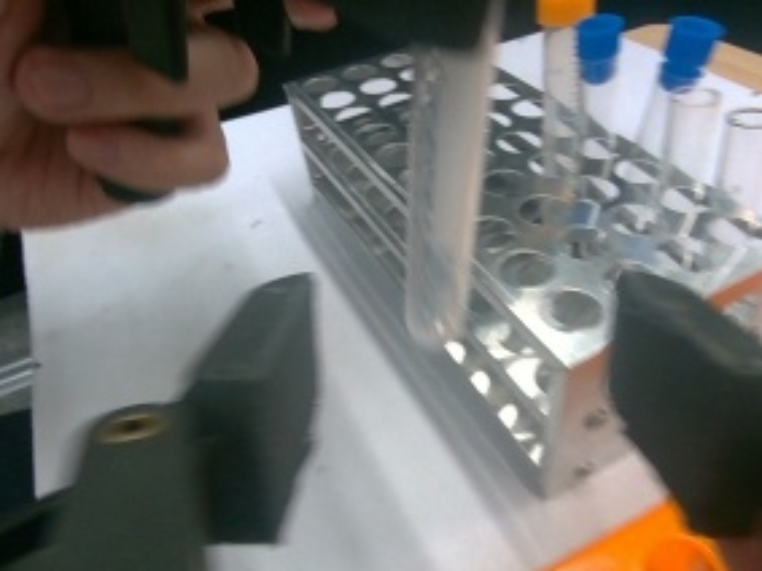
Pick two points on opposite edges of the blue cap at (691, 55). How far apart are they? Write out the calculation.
Actual size ≈ 1.4 cm
Edges: (665, 49), (707, 59)
Apparent size = √((707 - 665)² + (59 - 49)²) = 43 px
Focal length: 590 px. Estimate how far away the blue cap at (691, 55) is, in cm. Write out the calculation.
Depth = focal length × actual size / apparent size = 590 × 1.4 / 43 = 19.2 cm
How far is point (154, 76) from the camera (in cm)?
15.9
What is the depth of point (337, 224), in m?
0.344
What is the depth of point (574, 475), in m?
0.209
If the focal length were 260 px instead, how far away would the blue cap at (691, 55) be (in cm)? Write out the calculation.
Depth = focal length × actual size / apparent size = 260 × 1.4 / 43 = 8.5 cm
